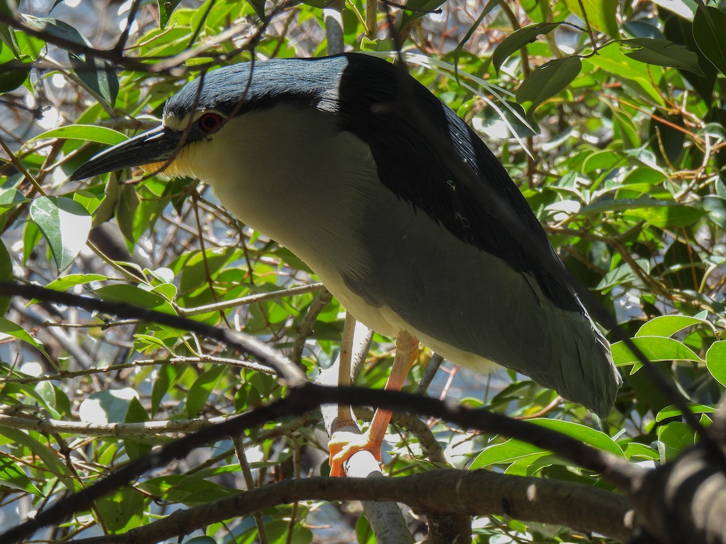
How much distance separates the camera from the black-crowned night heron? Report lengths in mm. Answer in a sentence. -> It's 796 mm away.
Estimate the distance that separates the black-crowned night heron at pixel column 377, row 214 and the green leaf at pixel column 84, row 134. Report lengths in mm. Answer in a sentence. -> I get 212 mm.
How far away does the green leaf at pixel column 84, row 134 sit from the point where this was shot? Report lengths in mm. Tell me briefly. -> Roughly 785 mm from the viewpoint.
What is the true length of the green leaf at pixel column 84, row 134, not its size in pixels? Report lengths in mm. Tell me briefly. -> About 69 mm, I think.
